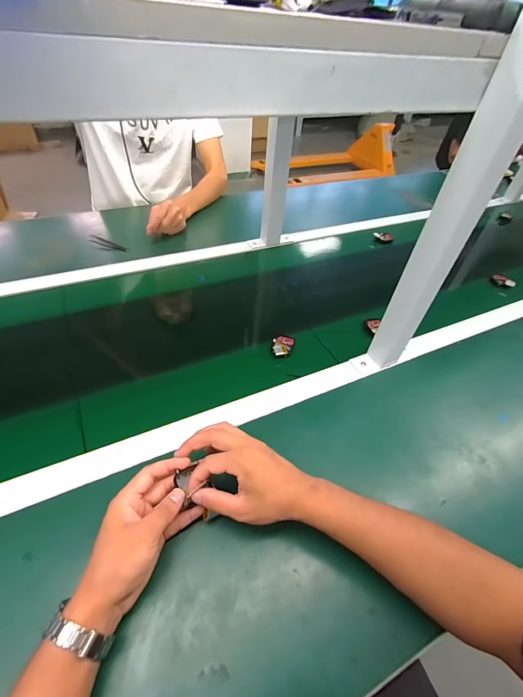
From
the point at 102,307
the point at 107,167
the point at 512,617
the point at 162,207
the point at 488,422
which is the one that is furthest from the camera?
the point at 102,307

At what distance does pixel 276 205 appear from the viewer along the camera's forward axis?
0.74 metres

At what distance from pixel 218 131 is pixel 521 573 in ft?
3.71

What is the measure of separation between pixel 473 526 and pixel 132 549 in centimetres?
39.5

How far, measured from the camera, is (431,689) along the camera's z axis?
1.511ft

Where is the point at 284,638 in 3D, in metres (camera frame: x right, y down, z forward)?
(0.022, 0.283, 0.316)

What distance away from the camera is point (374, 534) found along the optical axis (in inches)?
12.63

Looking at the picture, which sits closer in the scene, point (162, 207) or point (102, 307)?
point (162, 207)

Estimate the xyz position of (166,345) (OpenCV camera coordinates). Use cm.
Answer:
(-44.2, -1.4, 150.6)

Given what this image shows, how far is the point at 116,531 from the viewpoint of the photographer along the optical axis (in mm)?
303

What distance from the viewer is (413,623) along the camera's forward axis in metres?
0.32

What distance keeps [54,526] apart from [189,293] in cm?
107.8

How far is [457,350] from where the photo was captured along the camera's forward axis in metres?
0.59

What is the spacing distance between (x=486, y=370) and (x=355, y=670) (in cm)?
47.5

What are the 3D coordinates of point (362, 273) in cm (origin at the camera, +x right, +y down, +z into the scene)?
(32.9, -24.4, 105.7)

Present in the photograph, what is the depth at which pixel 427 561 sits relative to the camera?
0.30 metres

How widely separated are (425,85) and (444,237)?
161 mm

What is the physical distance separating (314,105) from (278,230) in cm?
54.2

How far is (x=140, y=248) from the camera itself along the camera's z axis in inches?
39.93

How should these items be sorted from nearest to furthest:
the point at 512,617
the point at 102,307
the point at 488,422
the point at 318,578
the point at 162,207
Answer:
the point at 512,617, the point at 318,578, the point at 488,422, the point at 162,207, the point at 102,307

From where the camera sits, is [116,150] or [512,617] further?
[116,150]

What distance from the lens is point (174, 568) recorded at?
0.34m
